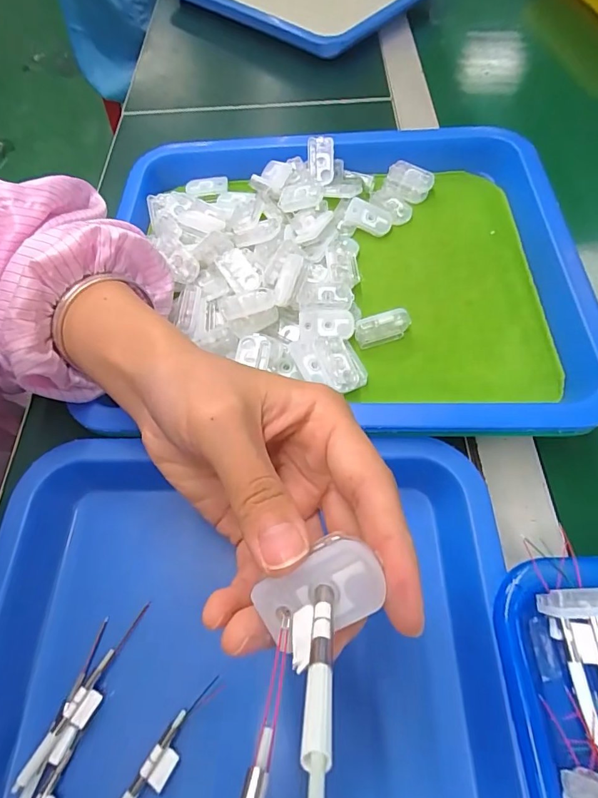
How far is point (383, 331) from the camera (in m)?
0.29
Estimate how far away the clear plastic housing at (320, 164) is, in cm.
36.3
